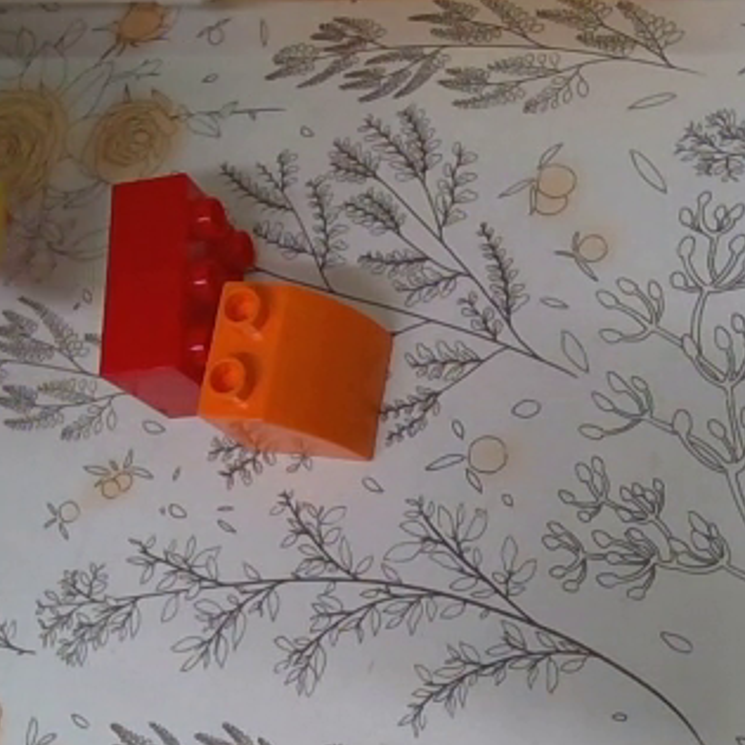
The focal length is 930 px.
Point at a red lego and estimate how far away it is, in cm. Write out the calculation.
Pixel: (173, 242)
Edges: (170, 414), (186, 176)
Apparent size = sqrt((186 - 170)^2 + (414 - 176)^2) = 239 px
Physical size: about 5.5 cm
Depth = focal length * physical size / apparent size = 930 * 5.5 / 239 = 21.4 cm
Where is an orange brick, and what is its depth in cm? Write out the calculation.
Pixel: (299, 365)
Edges: (210, 355), (384, 386)
Apparent size = sqrt((384 - 210)^2 + (386 - 355)^2) = 177 px
Physical size: about 4.1 cm
Depth = focal length * physical size / apparent size = 930 * 4.1 / 177 = 21.5 cm
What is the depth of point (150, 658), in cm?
22.1
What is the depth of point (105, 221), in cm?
25.1
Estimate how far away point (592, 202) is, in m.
0.219
